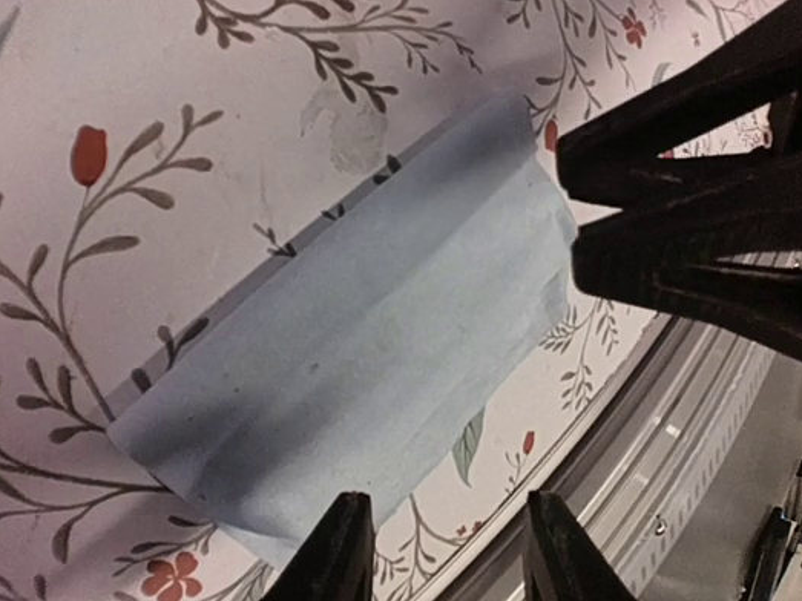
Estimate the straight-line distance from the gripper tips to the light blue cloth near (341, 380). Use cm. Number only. 4.4
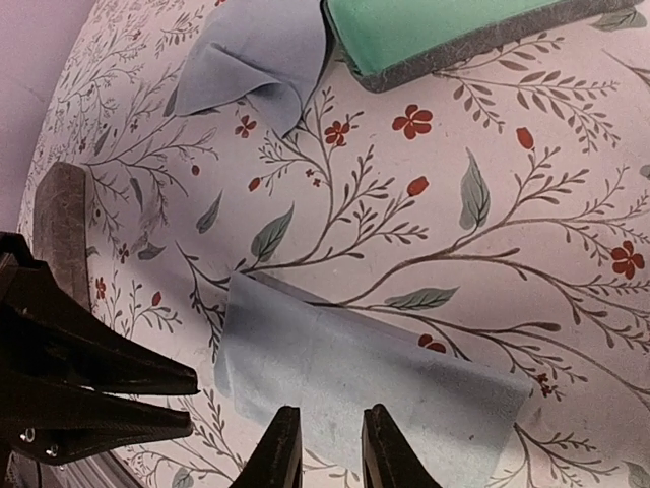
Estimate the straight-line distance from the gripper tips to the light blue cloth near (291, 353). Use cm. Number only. 6.1
